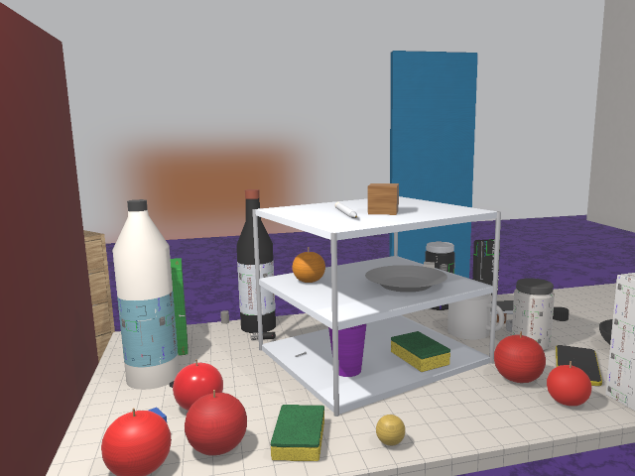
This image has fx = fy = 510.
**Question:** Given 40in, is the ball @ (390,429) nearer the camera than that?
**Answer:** Yes.

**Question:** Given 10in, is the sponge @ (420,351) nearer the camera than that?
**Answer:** No.

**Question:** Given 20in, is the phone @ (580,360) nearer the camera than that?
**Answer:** No.

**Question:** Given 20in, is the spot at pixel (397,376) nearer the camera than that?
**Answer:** No.

